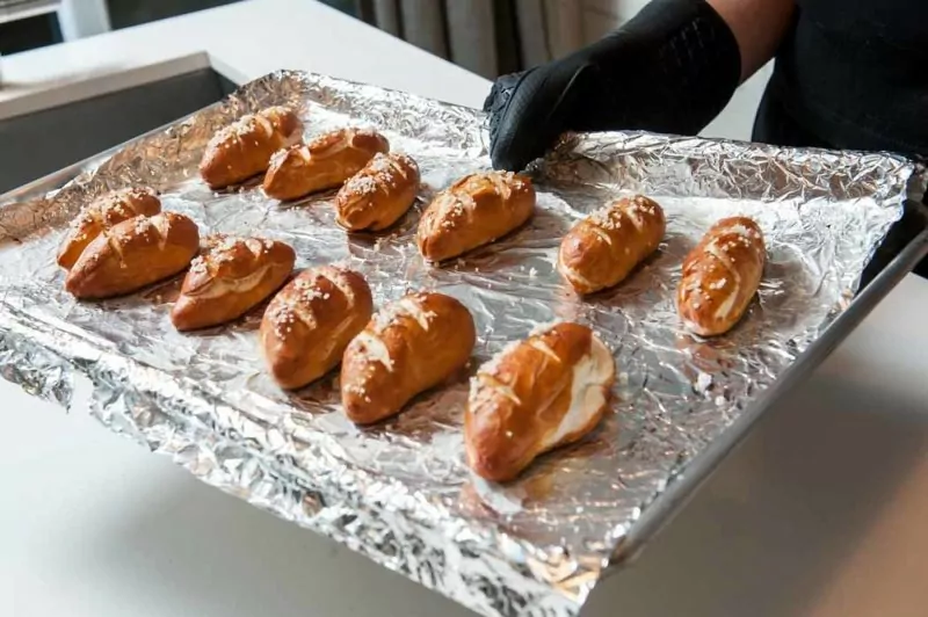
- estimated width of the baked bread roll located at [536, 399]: 2.3 in
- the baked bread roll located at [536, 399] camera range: 29.7 in
